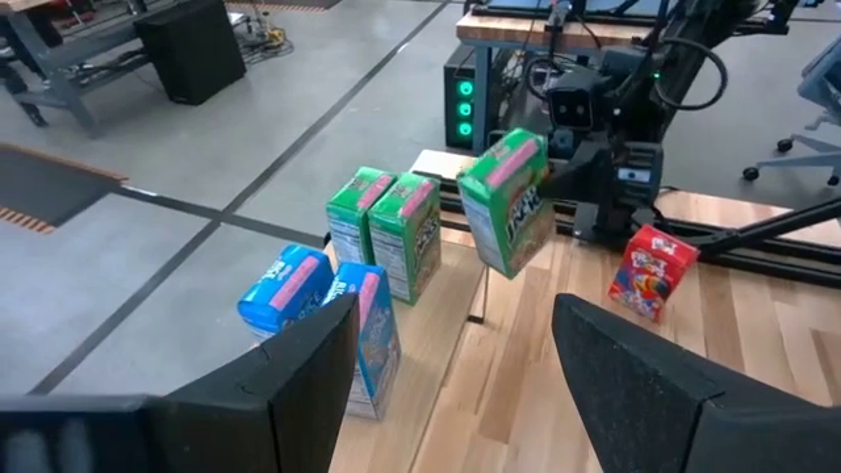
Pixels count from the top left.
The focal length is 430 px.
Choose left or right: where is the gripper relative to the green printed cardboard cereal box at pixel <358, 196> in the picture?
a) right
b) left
a)

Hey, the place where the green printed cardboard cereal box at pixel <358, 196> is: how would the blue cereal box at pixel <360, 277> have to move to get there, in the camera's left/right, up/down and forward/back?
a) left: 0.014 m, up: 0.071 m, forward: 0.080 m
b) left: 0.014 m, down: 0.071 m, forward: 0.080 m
a)

